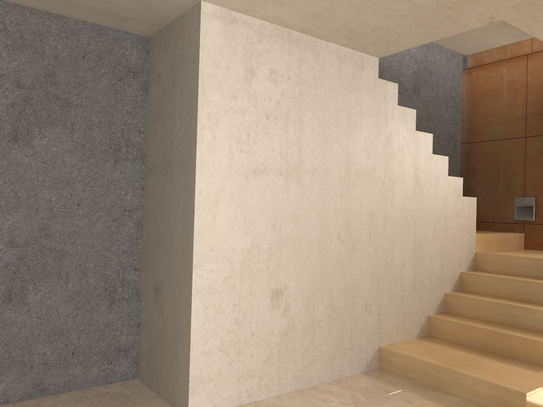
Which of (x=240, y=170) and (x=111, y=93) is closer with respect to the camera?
(x=240, y=170)

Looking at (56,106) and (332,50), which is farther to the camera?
(332,50)

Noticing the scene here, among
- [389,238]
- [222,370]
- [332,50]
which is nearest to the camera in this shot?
[222,370]

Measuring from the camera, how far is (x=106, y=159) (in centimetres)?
328

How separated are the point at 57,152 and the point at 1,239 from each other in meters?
0.64

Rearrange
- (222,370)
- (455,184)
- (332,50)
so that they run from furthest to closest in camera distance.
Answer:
1. (455,184)
2. (332,50)
3. (222,370)

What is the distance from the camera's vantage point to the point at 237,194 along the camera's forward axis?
298 cm

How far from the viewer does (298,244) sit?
3.28 m

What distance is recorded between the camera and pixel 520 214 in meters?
5.29

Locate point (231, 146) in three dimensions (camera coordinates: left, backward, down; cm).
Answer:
(25, -295, -36)

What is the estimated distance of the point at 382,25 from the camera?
3115 millimetres

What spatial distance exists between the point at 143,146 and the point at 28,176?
80cm

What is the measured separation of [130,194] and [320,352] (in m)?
1.79

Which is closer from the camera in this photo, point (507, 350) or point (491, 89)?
point (507, 350)

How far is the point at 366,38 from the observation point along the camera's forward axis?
3.35m

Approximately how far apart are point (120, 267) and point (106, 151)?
2.71ft

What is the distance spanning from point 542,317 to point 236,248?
8.22ft

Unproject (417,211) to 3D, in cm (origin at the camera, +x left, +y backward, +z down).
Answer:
(-127, -409, 7)

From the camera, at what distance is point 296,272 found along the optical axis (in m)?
3.27

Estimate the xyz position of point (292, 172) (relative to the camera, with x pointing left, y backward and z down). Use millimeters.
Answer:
(-148, -3250, -214)

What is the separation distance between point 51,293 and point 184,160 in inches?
49.3

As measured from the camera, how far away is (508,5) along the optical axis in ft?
9.05

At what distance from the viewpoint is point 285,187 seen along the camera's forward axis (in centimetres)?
321
